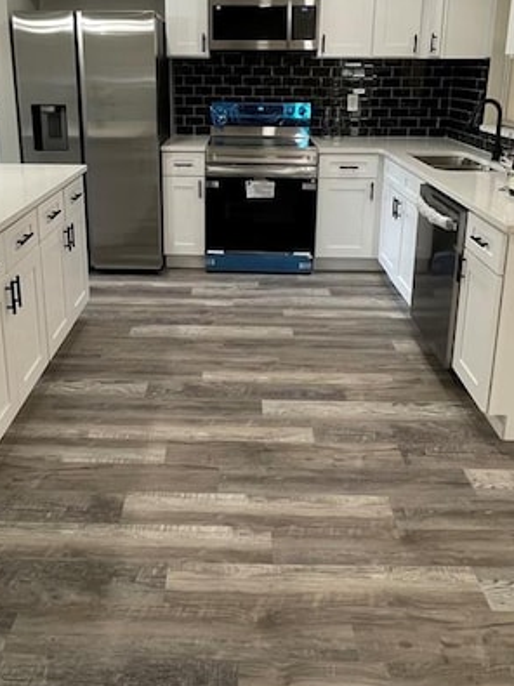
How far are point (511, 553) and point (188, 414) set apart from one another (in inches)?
51.7

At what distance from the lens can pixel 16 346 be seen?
2.41 meters

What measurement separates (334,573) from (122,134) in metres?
3.02

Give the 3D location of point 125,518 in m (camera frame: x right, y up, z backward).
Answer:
(-0.46, -0.56, -2.13)

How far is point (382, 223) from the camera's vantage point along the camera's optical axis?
4.05 m

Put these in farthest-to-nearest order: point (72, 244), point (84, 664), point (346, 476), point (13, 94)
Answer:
1. point (13, 94)
2. point (72, 244)
3. point (346, 476)
4. point (84, 664)

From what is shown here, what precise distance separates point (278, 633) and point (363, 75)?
3840 millimetres

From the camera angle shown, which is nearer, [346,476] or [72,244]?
[346,476]

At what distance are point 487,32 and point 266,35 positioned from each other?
1492 millimetres

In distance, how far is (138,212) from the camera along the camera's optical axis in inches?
158

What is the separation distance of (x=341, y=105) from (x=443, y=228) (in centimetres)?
206

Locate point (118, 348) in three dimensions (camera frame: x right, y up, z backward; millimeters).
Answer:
(-767, 18, -3192)

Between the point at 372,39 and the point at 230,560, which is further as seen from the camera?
the point at 372,39

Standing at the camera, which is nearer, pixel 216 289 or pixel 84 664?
pixel 84 664

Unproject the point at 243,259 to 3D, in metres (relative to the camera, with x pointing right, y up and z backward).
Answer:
(-0.11, 0.67, -4.22)

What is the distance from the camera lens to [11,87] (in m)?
3.64

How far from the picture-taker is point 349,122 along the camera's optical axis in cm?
436

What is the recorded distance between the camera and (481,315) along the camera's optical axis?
8.25 ft

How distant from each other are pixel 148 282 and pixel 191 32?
6.02 feet

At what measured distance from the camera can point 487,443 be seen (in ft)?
8.43

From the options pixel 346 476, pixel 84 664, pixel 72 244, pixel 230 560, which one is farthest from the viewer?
pixel 72 244

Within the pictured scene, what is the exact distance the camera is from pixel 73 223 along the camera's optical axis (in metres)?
3.09

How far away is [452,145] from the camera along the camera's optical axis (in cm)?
416
